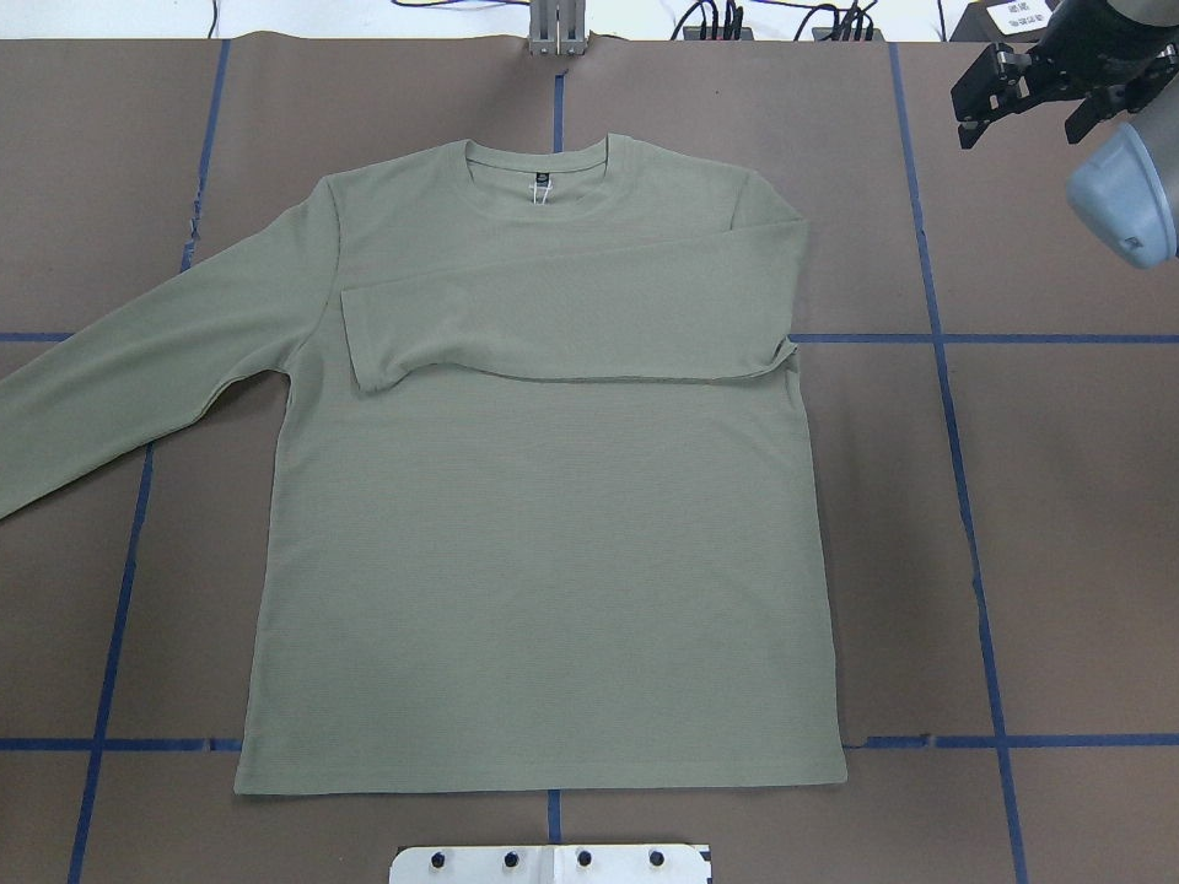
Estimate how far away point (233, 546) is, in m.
0.815
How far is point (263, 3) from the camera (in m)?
1.193
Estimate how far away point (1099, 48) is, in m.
0.577
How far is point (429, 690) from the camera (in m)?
0.768
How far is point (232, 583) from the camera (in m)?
0.799
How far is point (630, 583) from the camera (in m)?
0.803
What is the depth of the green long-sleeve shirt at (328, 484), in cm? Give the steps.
True span ≈ 63.3 cm
Edges: (322, 176), (335, 792)
Apparent span = √((335 − 322)² + (792 − 176)²) = 616 px
Focal length ≈ 860 px
Depth = focal length × true span / apparent span = 860 × 63.3 / 616 = 88.4 cm
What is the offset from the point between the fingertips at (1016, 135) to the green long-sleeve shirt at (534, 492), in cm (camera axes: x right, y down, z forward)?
-41.0, 30.7, 11.2
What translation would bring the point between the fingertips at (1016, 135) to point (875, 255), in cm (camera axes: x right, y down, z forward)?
-4.5, 5.5, 21.5
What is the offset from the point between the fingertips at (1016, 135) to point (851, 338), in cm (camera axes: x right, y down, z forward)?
-8.2, 14.9, 17.6
